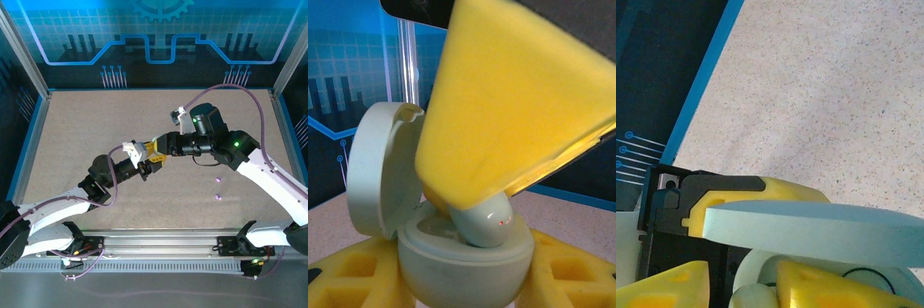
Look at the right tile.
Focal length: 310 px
<question>How far are the pincers' tips from the lid seen at x=824, y=234?
(A) 30 mm (B) 59 mm (C) 42 mm</question>
<answer>(C)</answer>
